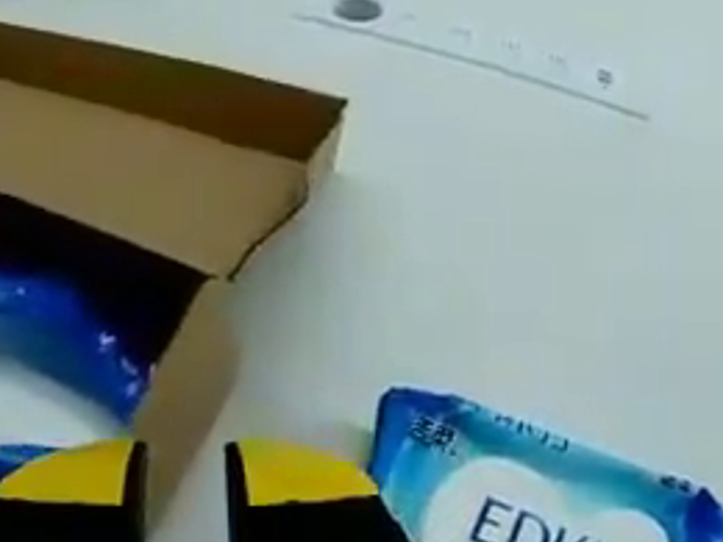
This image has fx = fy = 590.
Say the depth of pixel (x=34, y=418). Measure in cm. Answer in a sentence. Looking through the camera, pixel (x=34, y=418) is about 17.9 centimeters away.
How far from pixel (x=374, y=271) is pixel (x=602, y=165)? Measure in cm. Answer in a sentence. The distance from pixel (x=602, y=165) to pixel (x=374, y=271) is 18.4 centimeters.
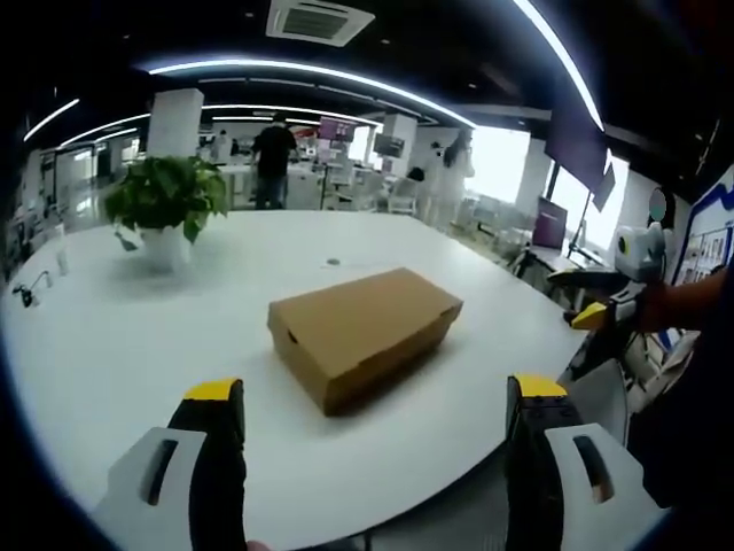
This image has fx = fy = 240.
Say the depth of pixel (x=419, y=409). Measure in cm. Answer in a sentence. Looking through the camera, pixel (x=419, y=409) is about 31.1 centimeters away.
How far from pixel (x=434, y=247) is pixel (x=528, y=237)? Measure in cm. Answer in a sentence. The distance from pixel (x=528, y=237) to pixel (x=434, y=247) is 173.6 centimeters.
